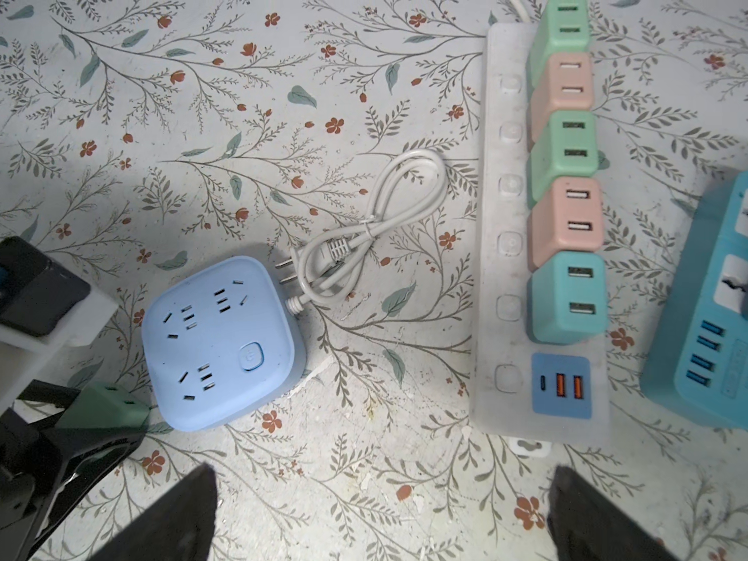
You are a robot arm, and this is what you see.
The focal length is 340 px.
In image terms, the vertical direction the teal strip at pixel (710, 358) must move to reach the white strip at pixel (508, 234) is up.
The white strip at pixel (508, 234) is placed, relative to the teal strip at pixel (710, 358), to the left in this shot.
